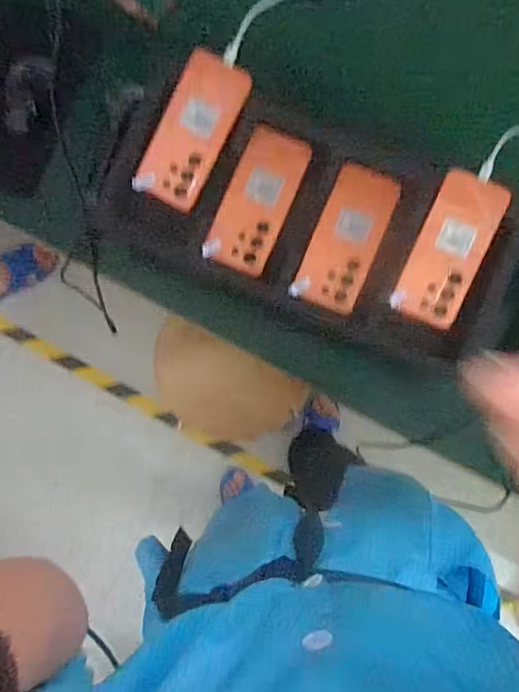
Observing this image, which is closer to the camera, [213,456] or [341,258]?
[341,258]

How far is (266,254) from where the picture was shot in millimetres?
623

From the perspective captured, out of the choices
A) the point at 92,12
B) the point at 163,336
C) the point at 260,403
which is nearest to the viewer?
the point at 92,12

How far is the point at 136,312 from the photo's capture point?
4.365 ft

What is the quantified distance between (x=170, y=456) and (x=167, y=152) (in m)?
0.940

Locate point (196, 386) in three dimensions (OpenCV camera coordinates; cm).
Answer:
(-12.9, 8.4, 106.5)

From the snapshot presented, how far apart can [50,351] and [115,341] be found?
18.5 centimetres

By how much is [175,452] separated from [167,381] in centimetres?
41.1

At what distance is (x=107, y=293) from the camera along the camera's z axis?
1.284 metres

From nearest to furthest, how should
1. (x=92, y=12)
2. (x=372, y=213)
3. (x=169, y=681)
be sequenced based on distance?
(x=169, y=681), (x=372, y=213), (x=92, y=12)

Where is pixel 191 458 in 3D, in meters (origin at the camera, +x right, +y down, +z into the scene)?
(-0.183, 0.304, 1.386)

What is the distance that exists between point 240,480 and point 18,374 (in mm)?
660

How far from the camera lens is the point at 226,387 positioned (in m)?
1.080

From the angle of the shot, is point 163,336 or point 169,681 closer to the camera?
point 169,681

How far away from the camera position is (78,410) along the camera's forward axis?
1.402 metres

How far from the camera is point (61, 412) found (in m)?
1.402

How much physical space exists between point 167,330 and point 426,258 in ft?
1.787

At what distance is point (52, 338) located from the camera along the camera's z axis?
136.7cm

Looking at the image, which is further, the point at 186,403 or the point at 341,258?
the point at 186,403

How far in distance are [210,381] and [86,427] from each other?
1.716 ft

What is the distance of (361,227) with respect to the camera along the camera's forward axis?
61.7 cm

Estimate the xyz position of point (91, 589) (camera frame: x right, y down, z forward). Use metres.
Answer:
(-0.440, 0.637, 1.344)

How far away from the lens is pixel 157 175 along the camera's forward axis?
0.626 m
